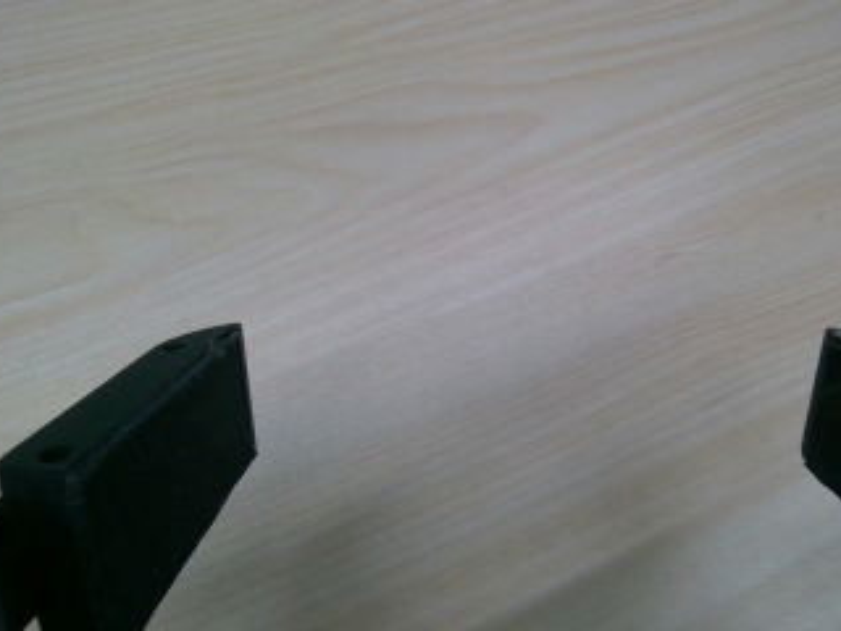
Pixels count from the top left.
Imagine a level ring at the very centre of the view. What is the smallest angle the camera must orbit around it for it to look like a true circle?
Roughly 29 degrees.
